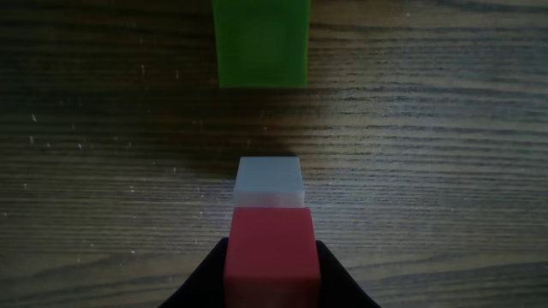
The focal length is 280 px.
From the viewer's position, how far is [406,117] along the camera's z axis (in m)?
0.11

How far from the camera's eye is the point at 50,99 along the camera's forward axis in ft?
0.37

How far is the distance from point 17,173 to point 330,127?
0.14 metres

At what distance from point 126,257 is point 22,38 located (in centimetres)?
11.2

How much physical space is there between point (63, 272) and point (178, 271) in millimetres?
67

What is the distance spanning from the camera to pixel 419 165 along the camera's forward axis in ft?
0.41

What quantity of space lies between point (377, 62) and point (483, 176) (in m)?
0.08

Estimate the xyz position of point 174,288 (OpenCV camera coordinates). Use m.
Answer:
(-0.022, 0.032, 0.065)

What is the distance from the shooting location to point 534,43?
10.1 cm

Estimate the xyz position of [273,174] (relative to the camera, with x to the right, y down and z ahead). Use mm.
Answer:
(2, 8, 106)

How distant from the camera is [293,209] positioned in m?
0.09

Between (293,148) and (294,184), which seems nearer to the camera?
(294,184)

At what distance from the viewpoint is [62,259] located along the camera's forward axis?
154 millimetres

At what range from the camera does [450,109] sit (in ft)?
0.37

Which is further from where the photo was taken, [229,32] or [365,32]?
[365,32]

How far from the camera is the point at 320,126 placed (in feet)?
0.38

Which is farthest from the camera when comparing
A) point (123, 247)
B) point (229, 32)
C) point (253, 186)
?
point (123, 247)
